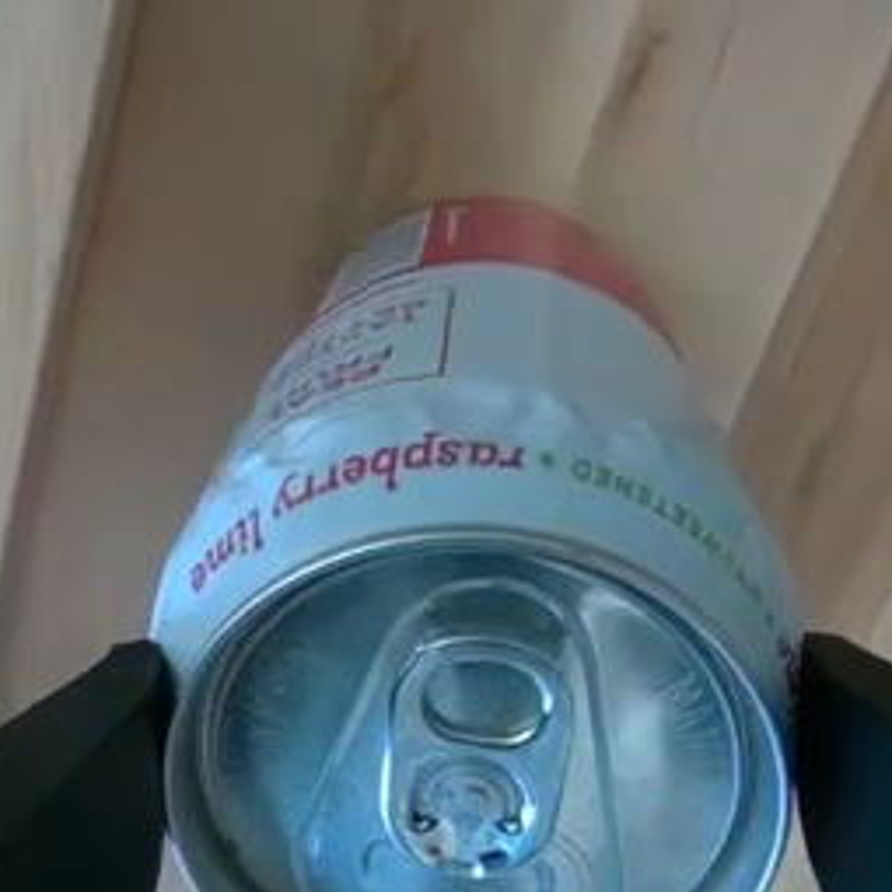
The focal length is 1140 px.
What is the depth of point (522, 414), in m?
0.099
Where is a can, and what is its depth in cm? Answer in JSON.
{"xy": [473, 624], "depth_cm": 9.7}
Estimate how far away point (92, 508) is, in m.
0.224
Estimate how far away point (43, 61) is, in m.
0.154
